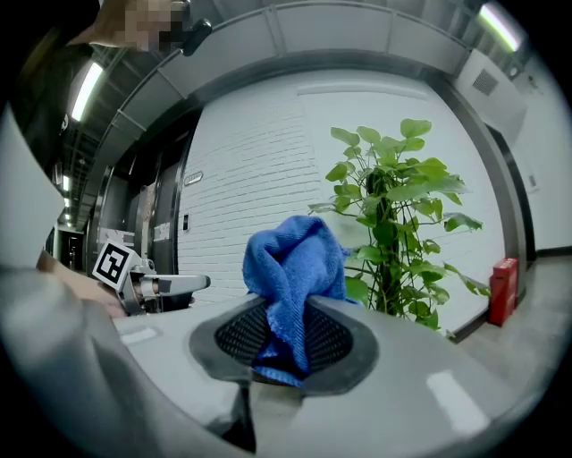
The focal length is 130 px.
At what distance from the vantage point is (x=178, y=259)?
106.7 centimetres

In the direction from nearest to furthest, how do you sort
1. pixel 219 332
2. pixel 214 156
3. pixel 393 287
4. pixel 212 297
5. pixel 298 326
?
pixel 219 332 < pixel 298 326 < pixel 393 287 < pixel 212 297 < pixel 214 156

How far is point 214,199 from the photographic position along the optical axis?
1065mm

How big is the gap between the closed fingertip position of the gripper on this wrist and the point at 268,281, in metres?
0.03

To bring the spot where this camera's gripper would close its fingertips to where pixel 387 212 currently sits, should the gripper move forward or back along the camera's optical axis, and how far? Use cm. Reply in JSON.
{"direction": "forward", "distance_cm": 25.5}

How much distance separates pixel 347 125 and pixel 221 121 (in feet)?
4.56

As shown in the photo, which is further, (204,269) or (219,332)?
(204,269)

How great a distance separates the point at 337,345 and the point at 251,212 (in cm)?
98.1

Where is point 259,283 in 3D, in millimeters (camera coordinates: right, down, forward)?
(-19, 37, 88)

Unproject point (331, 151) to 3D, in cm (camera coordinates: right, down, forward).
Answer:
(33.2, -59.0, 92.5)

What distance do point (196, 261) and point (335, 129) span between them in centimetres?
132.7

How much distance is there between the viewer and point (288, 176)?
0.96 m

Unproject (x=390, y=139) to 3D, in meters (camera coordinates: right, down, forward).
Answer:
(0.388, -0.337, 0.384)

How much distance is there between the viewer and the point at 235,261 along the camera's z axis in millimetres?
946

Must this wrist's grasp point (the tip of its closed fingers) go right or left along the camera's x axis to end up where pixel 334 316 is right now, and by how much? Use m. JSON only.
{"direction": "right", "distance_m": 0.034}

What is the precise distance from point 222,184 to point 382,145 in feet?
3.78

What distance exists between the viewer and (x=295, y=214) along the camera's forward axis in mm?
907

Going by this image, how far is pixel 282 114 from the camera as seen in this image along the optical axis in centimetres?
108.1

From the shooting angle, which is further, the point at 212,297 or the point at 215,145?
the point at 215,145

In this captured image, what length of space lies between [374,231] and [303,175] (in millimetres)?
687

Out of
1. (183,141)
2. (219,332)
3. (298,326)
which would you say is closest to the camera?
(219,332)

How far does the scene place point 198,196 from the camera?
1.11 metres

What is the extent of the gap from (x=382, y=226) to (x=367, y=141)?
16.38 inches

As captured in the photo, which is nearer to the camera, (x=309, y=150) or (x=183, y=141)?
(x=309, y=150)

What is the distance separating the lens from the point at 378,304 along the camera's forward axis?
443mm

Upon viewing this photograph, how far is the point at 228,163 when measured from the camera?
1100 mm

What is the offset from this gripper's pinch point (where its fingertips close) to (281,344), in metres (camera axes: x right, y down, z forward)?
(0.002, 0.036, -0.022)
